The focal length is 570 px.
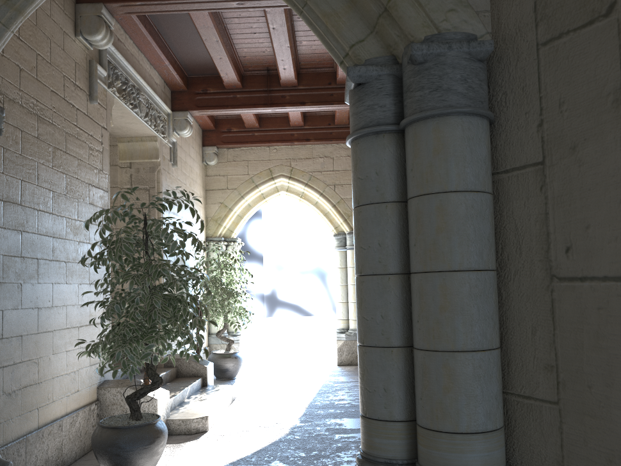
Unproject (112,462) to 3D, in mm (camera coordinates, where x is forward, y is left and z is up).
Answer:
(2931, 1041, -1205)

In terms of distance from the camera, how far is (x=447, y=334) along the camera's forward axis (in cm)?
163

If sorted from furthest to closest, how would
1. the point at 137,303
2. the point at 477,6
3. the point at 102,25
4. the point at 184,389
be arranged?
the point at 184,389
the point at 102,25
the point at 137,303
the point at 477,6

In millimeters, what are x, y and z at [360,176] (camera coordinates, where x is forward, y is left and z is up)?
(1895, -165, 186)

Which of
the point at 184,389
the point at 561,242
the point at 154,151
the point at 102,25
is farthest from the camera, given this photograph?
the point at 154,151

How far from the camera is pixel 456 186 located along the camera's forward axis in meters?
1.66

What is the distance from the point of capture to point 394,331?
5.87 feet

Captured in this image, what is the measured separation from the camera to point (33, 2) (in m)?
2.05

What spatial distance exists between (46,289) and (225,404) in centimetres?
206

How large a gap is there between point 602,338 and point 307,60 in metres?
4.90

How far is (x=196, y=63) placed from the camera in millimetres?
5771

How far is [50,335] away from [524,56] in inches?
112

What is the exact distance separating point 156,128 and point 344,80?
196 cm

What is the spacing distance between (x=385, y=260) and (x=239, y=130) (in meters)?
6.04

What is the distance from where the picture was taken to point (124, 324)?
10.4ft

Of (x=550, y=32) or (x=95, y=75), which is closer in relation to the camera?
(x=550, y=32)

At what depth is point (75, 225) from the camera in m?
3.64

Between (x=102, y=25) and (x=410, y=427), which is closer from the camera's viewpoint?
(x=410, y=427)

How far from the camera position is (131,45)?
4895 millimetres

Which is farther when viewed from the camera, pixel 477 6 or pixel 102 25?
pixel 102 25

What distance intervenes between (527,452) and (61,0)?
361 cm

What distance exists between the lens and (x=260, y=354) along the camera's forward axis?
8855 mm

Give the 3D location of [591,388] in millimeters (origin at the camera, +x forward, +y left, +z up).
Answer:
(1466, -736, -406)
